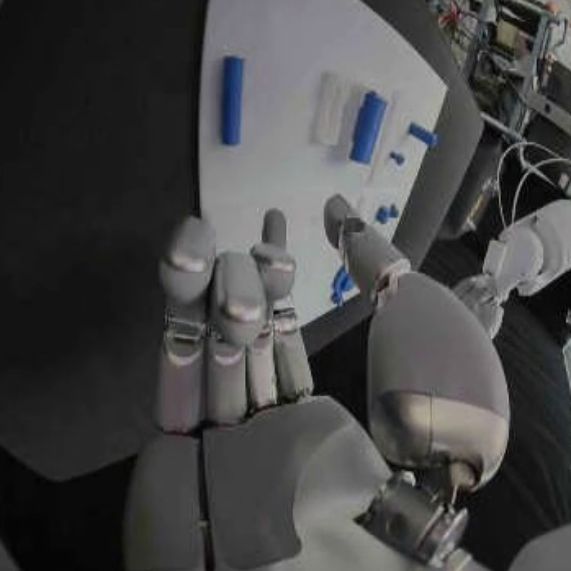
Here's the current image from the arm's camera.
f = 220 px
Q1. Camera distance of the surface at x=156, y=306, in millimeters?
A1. 207 mm

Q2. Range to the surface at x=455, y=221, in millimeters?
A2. 1102 mm

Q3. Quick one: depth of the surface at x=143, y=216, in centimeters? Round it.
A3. 15 cm

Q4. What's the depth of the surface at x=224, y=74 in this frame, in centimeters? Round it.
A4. 12 cm

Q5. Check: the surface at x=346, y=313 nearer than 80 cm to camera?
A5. Yes

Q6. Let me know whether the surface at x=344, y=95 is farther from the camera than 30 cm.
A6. No

